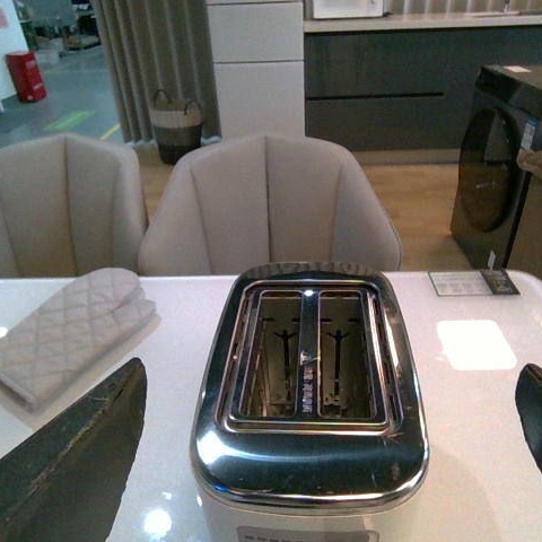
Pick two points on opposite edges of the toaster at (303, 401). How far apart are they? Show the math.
Actual size: about 14.9 cm
Opposite edges: (198, 401), (421, 401)
Apparent size = 421 - 198 = 223 px
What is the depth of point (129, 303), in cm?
68.1
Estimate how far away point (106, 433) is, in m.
0.081
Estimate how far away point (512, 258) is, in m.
1.774
